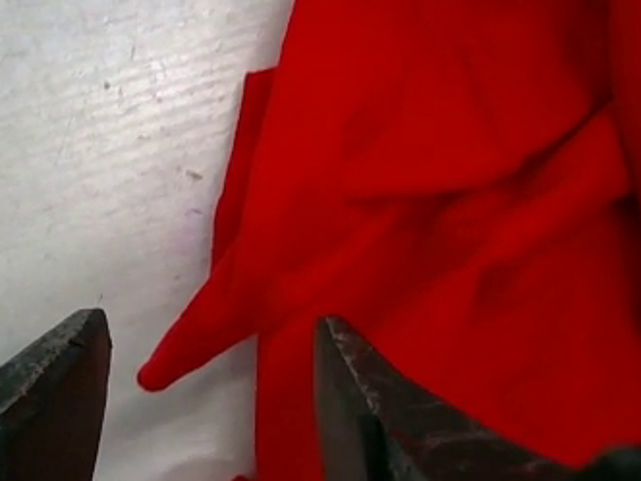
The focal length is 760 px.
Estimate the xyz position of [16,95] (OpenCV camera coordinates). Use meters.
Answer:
(-0.082, -0.039, 0.196)

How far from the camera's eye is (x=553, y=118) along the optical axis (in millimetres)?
211

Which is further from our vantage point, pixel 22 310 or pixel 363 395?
pixel 22 310

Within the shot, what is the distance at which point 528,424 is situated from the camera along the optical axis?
0.22 m

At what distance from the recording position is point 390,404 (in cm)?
9.8

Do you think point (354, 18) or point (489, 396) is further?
point (489, 396)

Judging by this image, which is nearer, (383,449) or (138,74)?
(383,449)

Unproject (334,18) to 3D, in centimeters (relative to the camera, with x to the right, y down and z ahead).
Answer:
(0.3, -5.4, 18.8)

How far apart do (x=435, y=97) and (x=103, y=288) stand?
10.2 centimetres

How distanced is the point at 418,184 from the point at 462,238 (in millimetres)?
21

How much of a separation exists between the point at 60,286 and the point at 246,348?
5.4cm

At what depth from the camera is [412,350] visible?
200 mm

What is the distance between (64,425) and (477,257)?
0.12 m

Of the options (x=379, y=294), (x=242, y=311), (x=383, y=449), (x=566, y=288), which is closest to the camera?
(x=383, y=449)

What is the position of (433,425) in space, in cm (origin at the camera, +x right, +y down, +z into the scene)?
(1.3, 2.2, 9.2)

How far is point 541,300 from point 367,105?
8.0cm

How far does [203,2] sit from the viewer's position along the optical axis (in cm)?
20.7

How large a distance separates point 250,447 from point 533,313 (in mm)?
90

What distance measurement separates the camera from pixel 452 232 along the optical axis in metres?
0.20

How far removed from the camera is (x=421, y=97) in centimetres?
19.9

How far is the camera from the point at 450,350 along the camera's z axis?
0.21 m

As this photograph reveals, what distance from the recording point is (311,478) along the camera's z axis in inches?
7.50

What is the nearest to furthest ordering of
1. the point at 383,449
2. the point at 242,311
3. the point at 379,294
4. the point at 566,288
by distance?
the point at 383,449 → the point at 242,311 → the point at 379,294 → the point at 566,288
